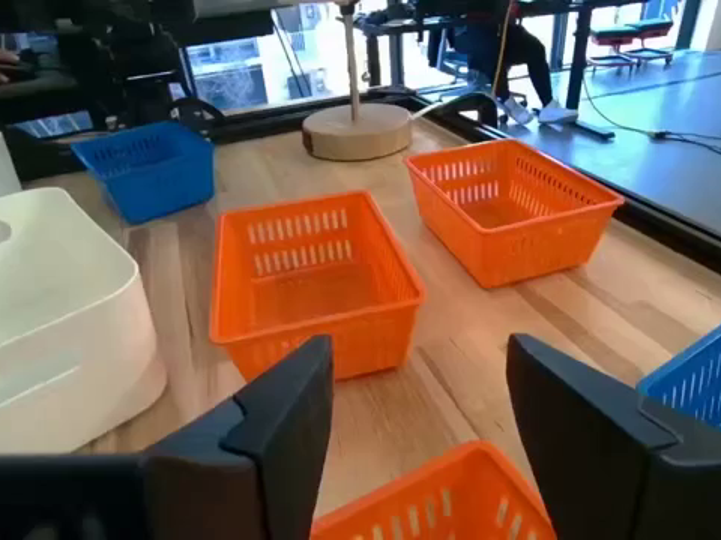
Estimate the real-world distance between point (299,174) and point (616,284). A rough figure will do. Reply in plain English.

The 3D distance between point (299,174) and point (616,284) comes to 361 mm.

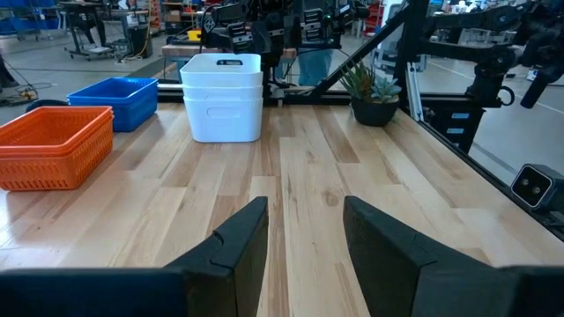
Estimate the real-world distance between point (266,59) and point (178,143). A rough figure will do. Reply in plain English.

The 3D distance between point (266,59) and point (178,143) comes to 274 mm.

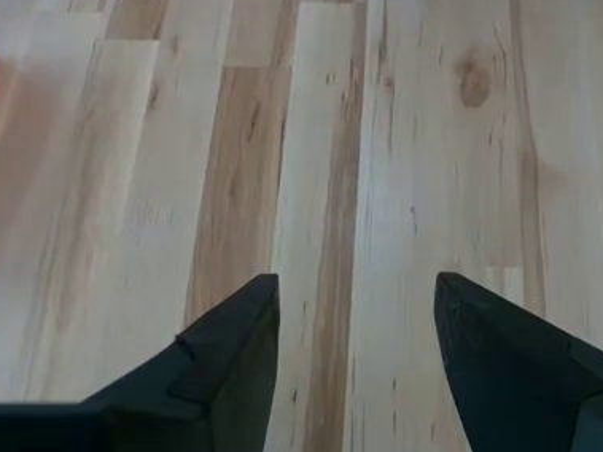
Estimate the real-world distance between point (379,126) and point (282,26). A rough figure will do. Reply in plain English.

The 3D distance between point (379,126) and point (282,26) comes to 94 mm.

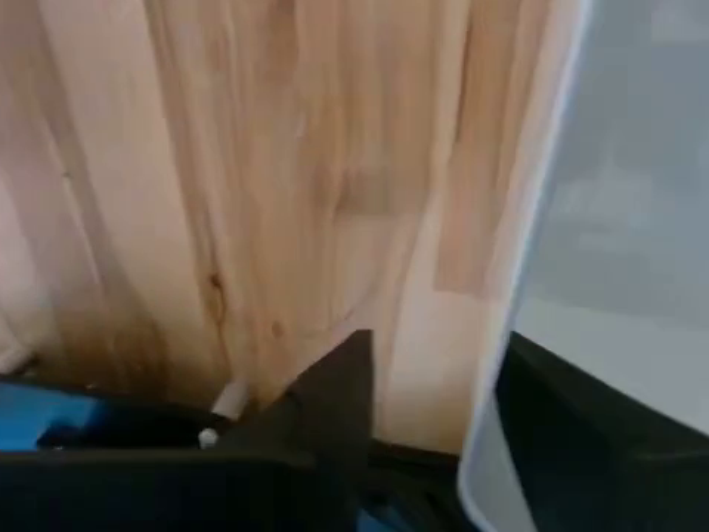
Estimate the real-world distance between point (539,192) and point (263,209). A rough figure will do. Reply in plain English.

The 3D distance between point (539,192) and point (263,209) comes to 89 mm.

